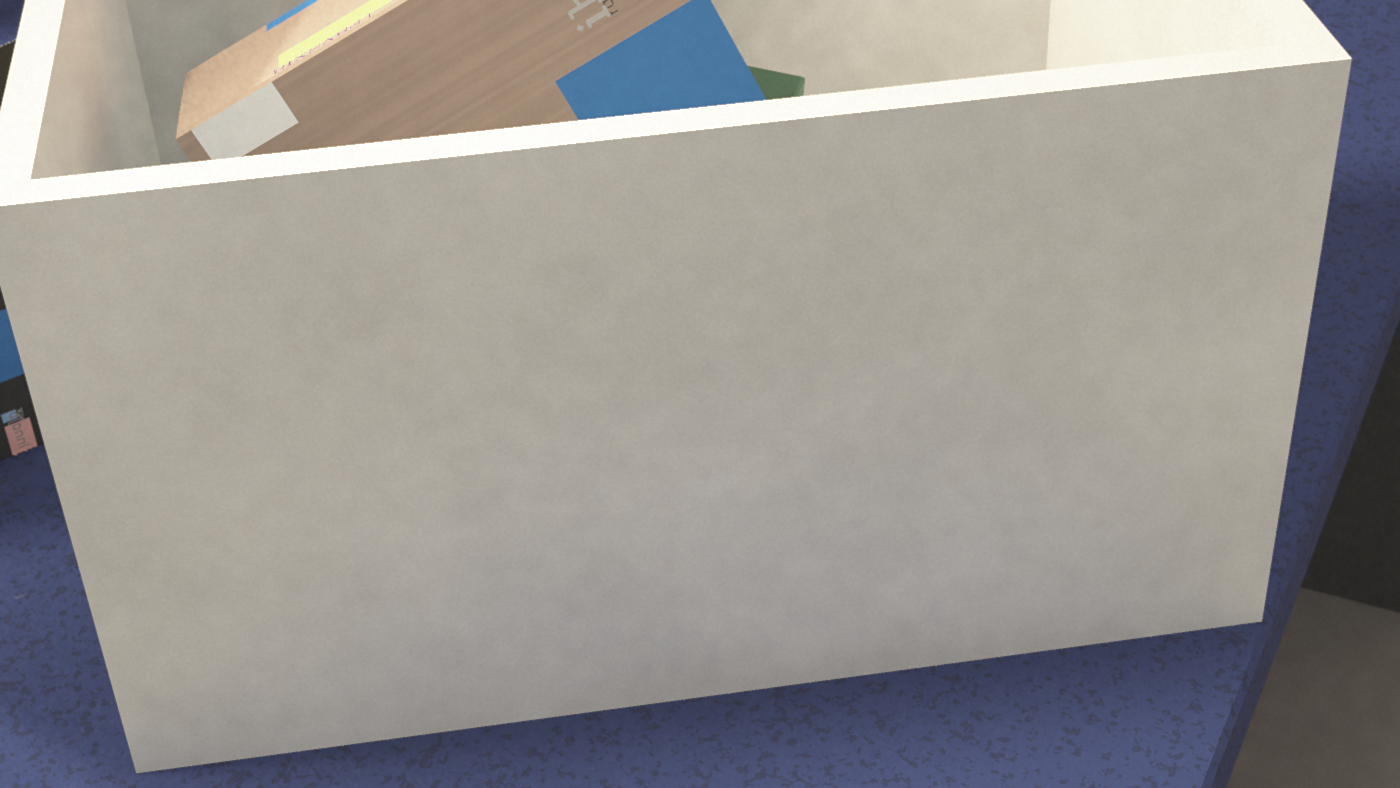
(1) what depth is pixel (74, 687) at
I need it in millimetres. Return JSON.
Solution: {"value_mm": 579}
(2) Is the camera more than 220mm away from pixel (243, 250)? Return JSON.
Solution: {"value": true}
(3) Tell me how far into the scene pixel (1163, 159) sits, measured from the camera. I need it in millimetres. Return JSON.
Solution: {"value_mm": 489}
